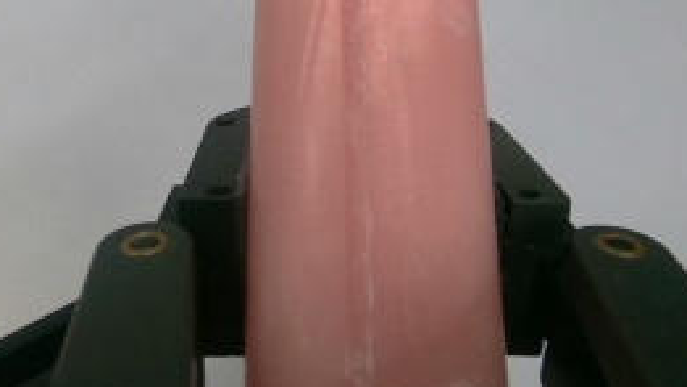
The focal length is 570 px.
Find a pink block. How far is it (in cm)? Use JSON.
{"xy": [377, 356], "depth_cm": 6.9}
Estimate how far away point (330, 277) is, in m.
0.072
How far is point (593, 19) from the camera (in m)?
0.234
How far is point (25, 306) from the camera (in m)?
0.174
